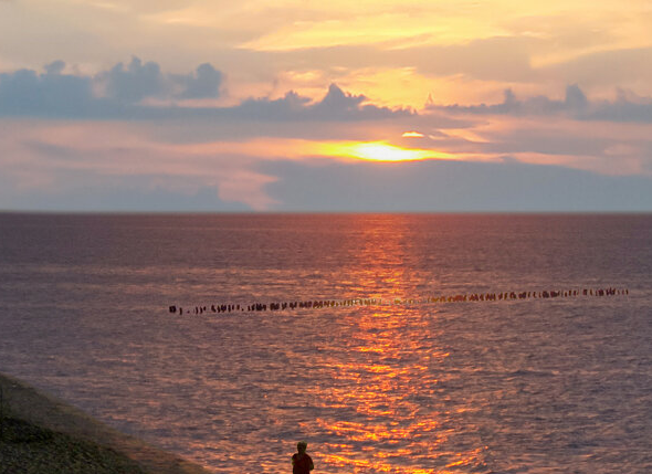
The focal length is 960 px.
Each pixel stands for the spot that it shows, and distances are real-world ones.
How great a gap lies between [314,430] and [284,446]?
11.9 ft

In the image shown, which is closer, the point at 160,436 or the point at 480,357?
the point at 160,436

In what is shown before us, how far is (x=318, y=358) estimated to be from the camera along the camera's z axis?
62134 mm

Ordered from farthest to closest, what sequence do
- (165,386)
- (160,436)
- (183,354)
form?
(183,354) → (165,386) → (160,436)

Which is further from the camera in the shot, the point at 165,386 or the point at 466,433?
the point at 165,386

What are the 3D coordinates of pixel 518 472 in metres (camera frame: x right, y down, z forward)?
(6.54, 8.06, 33.93)

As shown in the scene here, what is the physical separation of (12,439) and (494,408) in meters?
23.6

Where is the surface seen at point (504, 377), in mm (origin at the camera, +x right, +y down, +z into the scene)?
(10047, 7973, 56085)

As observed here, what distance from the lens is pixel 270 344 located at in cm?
6869

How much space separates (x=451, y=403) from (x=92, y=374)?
779 inches

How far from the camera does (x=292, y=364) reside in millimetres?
59009

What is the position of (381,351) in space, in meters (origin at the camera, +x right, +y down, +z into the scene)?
(3.72, 7.82, 66.31)

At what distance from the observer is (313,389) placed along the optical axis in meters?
49.9

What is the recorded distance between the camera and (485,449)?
1470 inches

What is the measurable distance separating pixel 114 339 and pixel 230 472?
38.8 meters

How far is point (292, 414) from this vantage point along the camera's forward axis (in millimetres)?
42492

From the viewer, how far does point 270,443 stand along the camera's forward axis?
36379 mm

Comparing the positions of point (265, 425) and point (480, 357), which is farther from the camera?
point (480, 357)

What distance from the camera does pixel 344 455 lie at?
1393 inches

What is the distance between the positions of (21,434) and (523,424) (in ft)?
70.1

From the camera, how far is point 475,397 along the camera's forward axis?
162 feet

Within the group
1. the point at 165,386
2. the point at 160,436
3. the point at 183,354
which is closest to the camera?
the point at 160,436

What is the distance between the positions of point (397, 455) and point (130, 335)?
130 feet
